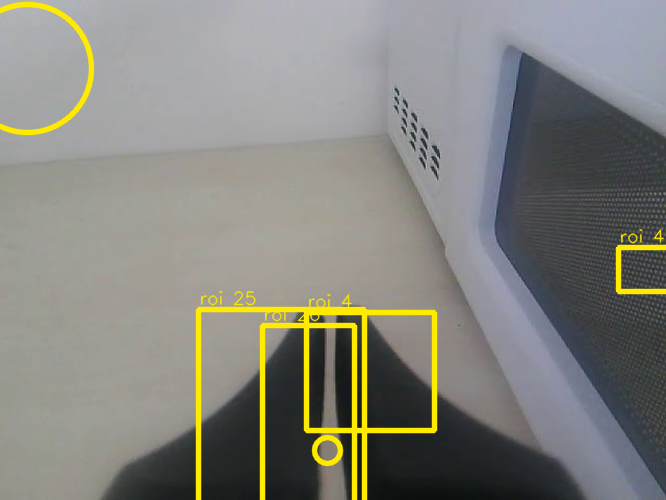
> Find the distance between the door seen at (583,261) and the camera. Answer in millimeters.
240 millimeters
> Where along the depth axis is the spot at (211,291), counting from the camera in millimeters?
426 millimeters
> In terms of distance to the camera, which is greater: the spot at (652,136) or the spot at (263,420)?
the spot at (652,136)
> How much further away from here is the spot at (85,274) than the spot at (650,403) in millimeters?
253 millimeters
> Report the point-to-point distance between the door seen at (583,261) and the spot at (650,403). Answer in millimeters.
66 millimeters
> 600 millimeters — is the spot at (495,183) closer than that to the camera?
yes
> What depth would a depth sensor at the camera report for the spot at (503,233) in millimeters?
329 millimeters
